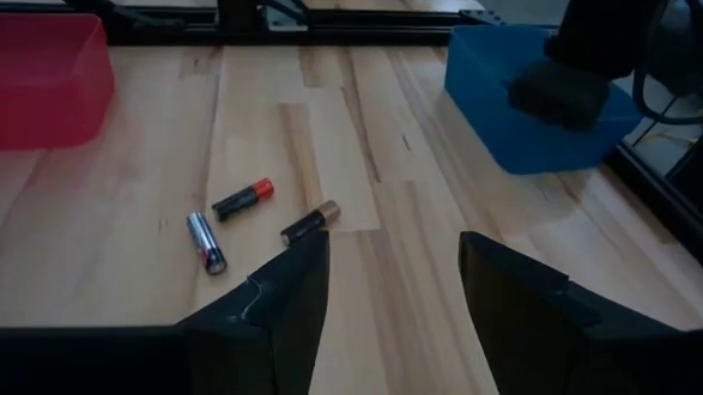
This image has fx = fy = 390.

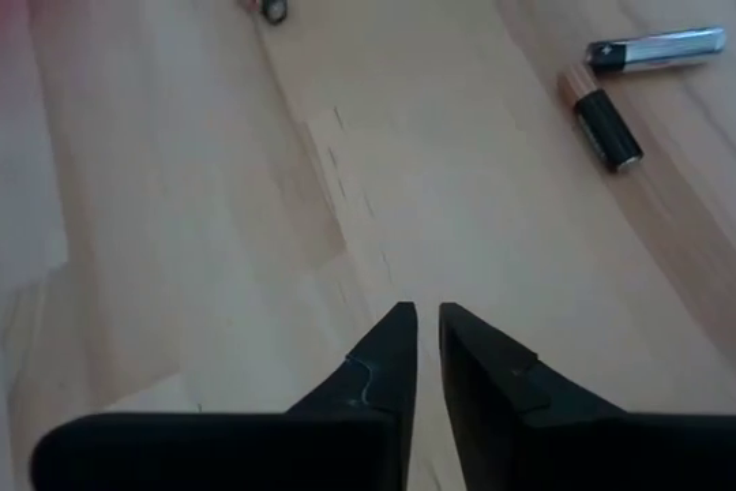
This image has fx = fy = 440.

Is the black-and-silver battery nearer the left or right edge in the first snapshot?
left
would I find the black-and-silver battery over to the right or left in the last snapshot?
right
